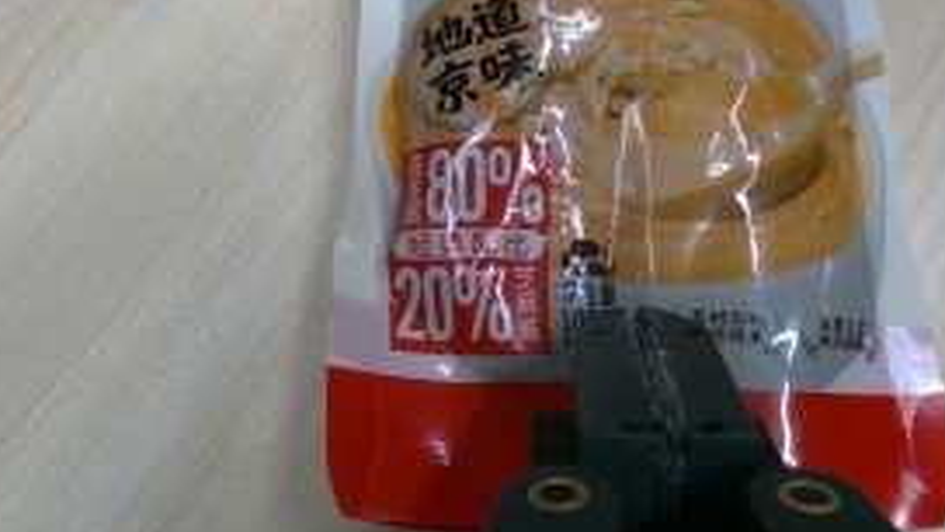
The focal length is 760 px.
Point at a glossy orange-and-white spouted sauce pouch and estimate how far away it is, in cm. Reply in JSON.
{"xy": [623, 133], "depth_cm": 10.7}
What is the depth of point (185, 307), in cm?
10.9
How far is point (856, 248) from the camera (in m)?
0.12
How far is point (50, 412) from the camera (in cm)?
10.2
